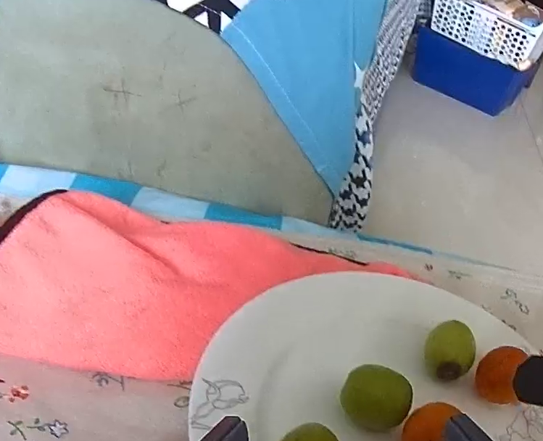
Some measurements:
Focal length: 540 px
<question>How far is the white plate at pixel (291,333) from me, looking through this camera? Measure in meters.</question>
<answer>Maybe 0.278 meters.</answer>
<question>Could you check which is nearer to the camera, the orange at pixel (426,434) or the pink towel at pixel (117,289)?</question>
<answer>The nearer one is the orange.</answer>
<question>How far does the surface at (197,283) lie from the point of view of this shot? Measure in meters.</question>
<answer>Roughly 0.290 meters.</answer>
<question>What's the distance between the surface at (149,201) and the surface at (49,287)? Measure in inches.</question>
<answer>Roughly 5.7 inches in a straight line.</answer>
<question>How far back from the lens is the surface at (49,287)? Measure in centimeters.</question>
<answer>The depth is 26.6 centimeters.</answer>
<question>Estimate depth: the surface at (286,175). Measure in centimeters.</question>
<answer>The surface at (286,175) sits about 39.4 centimeters away.</answer>
